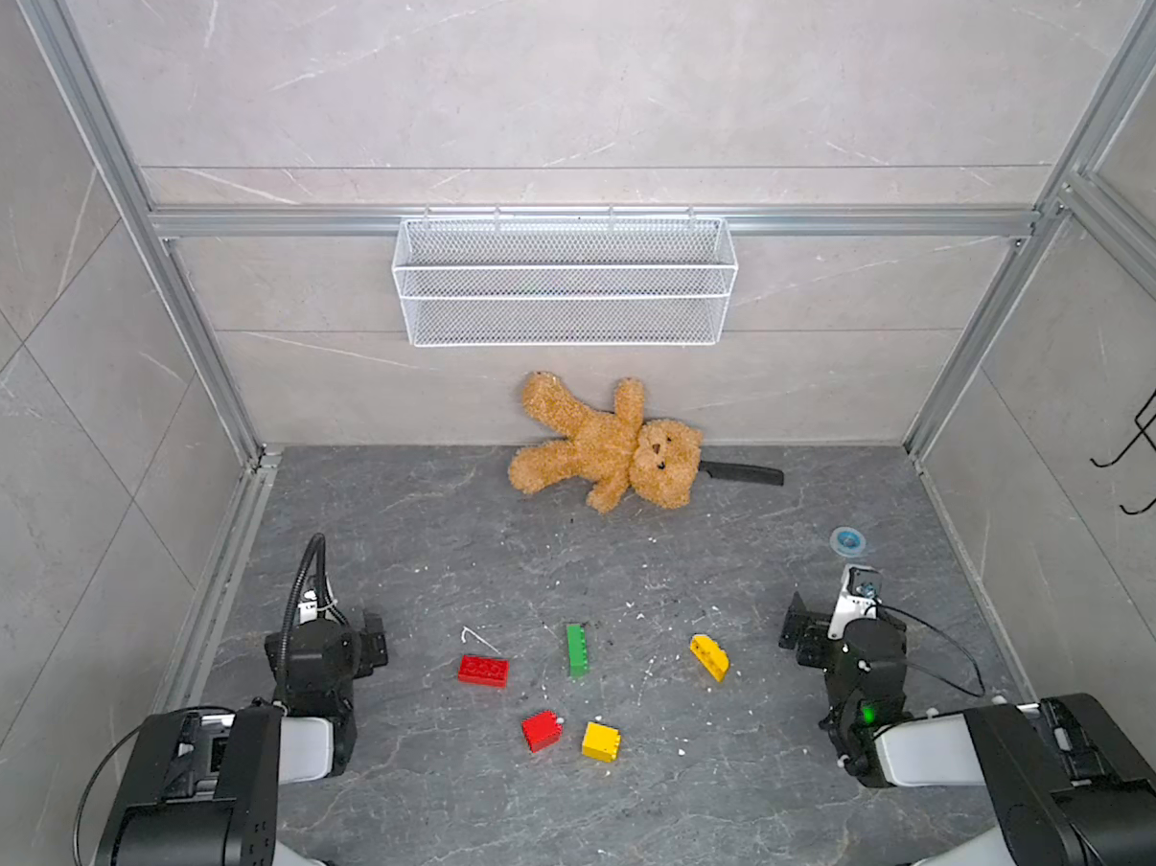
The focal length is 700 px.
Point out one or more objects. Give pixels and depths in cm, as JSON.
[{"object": "brown teddy bear", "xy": [618, 450], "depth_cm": 113.4}, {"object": "black comb", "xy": [748, 473], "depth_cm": 119.6}, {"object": "blue tape roll", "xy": [847, 542], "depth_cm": 110.3}]
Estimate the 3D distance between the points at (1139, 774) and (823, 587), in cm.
57.9
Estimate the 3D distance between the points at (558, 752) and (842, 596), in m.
0.400
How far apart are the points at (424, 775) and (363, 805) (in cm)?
7.8
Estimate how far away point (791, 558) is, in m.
1.083
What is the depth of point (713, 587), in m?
1.055
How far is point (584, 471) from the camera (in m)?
1.151
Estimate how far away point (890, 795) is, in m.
0.856
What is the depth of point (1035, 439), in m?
1.001
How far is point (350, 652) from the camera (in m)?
0.862
